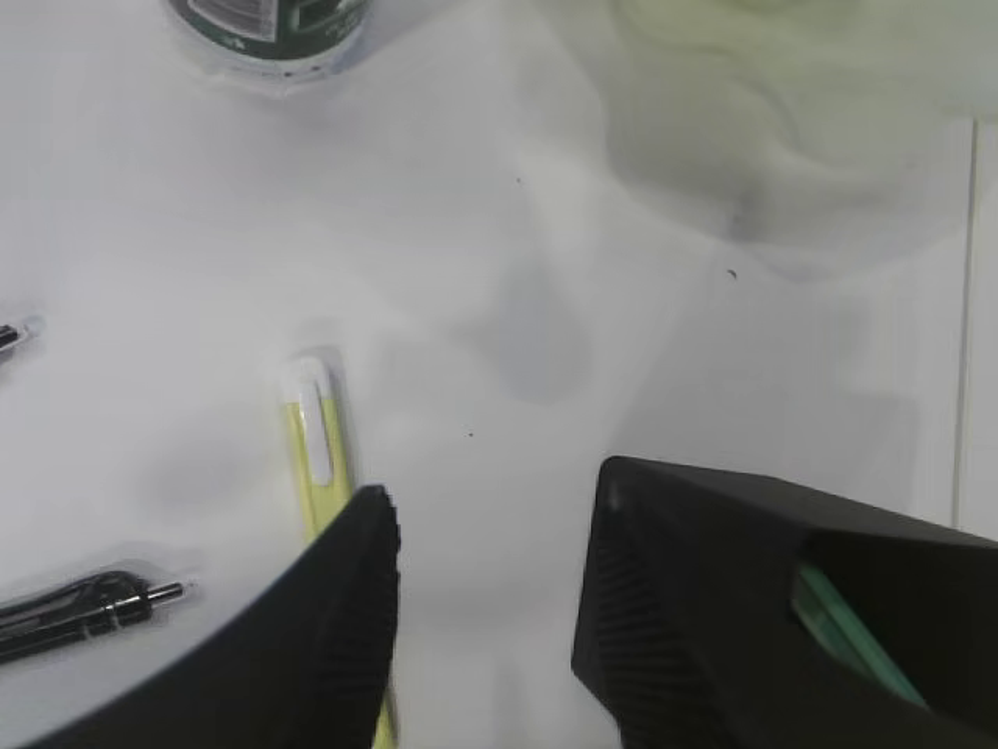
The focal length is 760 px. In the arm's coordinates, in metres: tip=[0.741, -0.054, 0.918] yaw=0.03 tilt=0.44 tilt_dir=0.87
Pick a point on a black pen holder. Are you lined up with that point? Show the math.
Black pen holder: at (749, 610)
Where the gripper would land: (367, 388)
Gap right in the image ≈ 0.013 m
Gap up in the image ≈ 0.002 m
Image right, in the arm's axes = (cos(yaw), sin(yaw)) = (cos(0.03), sin(0.03)) = (1.000, 0.030)
Image up, in the arm's axes = (-sin(yaw), cos(yaw)) = (-0.030, 1.000)
Move = gap right · image right + gap up · image up = 0.013 · (1.000, 0.030) + 0.002 · (-0.030, 1.000) = (0.013, 0.002) m
Target = tip + move = (0.741, -0.054) + (0.013, 0.002) = (0.754, -0.052) m
Length of the move = √(0.013² + 0.002²) = 0.013 m
Lined up (within 0.02 m)? 0.013 < 0.02, so yes
